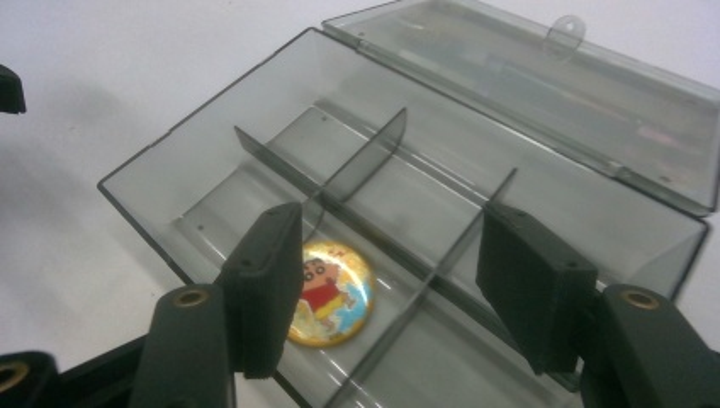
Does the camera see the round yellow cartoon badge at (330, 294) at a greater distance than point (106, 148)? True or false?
False.
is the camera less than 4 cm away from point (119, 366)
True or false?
False.
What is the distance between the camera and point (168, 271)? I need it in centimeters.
17.4
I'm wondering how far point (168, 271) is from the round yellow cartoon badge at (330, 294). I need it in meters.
0.081
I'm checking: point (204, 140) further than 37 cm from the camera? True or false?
False.
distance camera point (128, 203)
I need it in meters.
0.153
